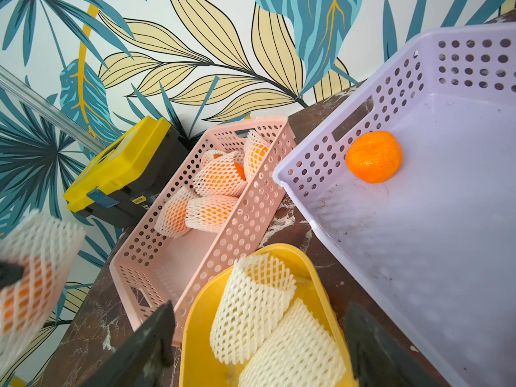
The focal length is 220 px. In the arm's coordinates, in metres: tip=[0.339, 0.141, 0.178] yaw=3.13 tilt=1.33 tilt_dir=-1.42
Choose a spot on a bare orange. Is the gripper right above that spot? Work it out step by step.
Bare orange: pixel (375, 152)
Spot straight below the gripper: (361, 377)
Offset right in the picture: about 0.093 m
Offset up in the picture: about 0.181 m
Picture right, in the arm's axes = (cos(yaw), sin(yaw)) = (cos(3.13), sin(3.13)) = (-1.000, 0.012)
Picture up, in the arm's axes = (-sin(yaw), cos(yaw)) = (-0.012, -1.000)
Move = offset right * picture right + offset up * picture up = 0.093 * (-1.000, 0.012) + 0.181 * (-0.012, -1.000) = (-0.095, -0.180) m
Target = tip + move = (0.339, 0.141) + (-0.095, -0.180) = (0.244, -0.039) m
Distance to move = sqrt((-0.095)^2 + (-0.180)^2) = 0.204 m
Lined up (within 0.02 m)? 0.204 >= 0.02, so no
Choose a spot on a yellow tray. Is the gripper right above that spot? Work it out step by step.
Yellow tray: pixel (203, 371)
Spot straight below the gripper: (361, 377)
Offset right in the picture: about -0.156 m
Offset up in the picture: about 0.012 m
Picture right, in the arm's axes = (cos(yaw), sin(yaw)) = (cos(3.13), sin(3.13)) = (-1.000, 0.012)
Picture up, in the arm's axes = (-sin(yaw), cos(yaw)) = (-0.012, -1.000)
Move = offset right * picture right + offset up * picture up = -0.156 * (-1.000, 0.012) + 0.012 * (-0.012, -1.000) = (0.156, -0.014) m
Target = tip + move = (0.339, 0.141) + (0.156, -0.014) = (0.495, 0.127) m
Distance to move = sqrt(0.156^2 + (-0.014)^2) = 0.157 m
Lined up (within 0.02 m)? 0.157 >= 0.02, so no
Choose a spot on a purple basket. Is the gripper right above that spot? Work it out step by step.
Purple basket: pixel (453, 241)
Spot straight below the gripper: (361, 377)
Offset right in the picture: about 0.116 m
Offset up in the picture: about 0.084 m
Picture right, in the arm's axes = (cos(yaw), sin(yaw)) = (cos(3.13), sin(3.13)) = (-1.000, 0.012)
Picture up, in the arm's axes = (-sin(yaw), cos(yaw)) = (-0.012, -1.000)
Move = offset right * picture right + offset up * picture up = 0.116 * (-1.000, 0.012) + 0.084 * (-0.012, -1.000) = (-0.117, -0.083) m
Target = tip + move = (0.339, 0.141) + (-0.117, -0.083) = (0.222, 0.058) m
Distance to move = sqrt((-0.117)^2 + (-0.083)^2) = 0.143 m
Lined up (within 0.02 m)? 0.143 >= 0.02, so no
